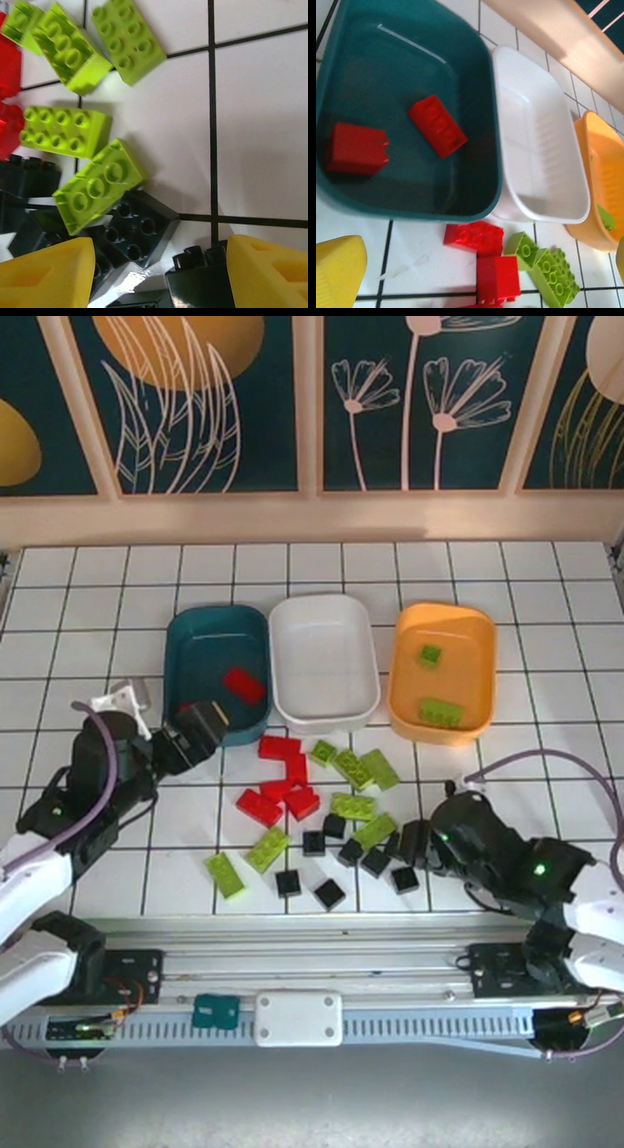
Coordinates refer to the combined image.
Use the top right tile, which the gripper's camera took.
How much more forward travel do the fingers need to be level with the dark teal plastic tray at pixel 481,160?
Around 17.1 centimetres
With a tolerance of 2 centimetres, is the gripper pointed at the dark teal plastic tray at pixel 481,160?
No
